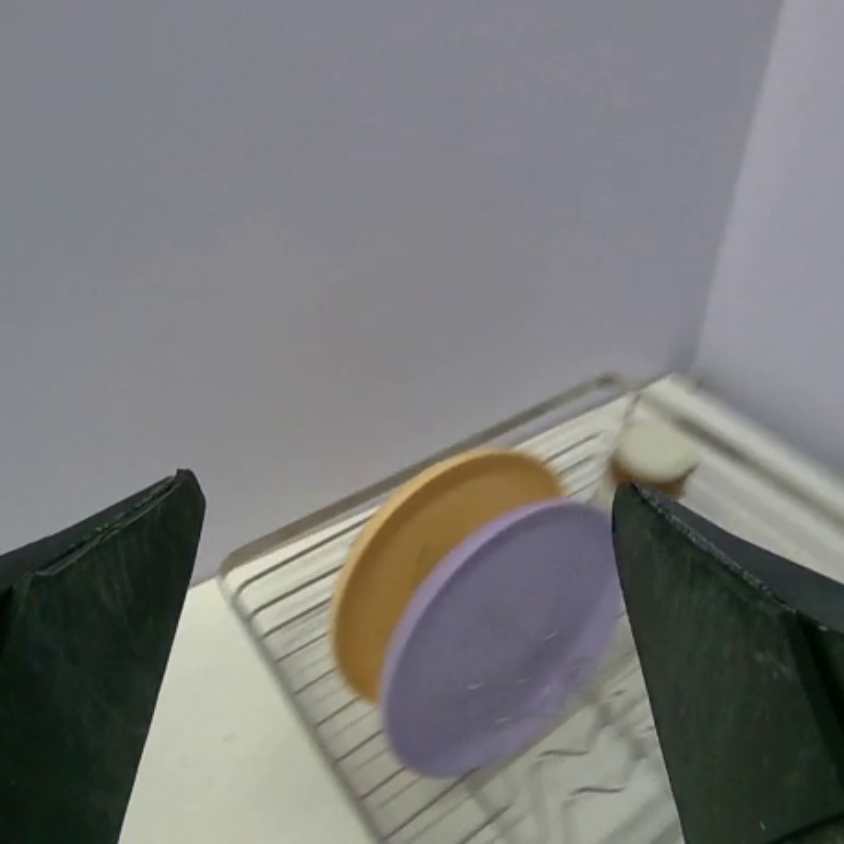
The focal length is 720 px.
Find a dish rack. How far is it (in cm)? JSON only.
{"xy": [589, 784], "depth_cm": 48.2}
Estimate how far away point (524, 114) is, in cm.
55.1
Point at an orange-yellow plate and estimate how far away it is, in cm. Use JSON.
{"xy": [462, 493], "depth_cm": 47.0}
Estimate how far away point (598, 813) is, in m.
0.467
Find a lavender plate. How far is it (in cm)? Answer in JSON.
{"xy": [502, 633], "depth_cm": 46.8}
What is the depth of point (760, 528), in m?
0.697
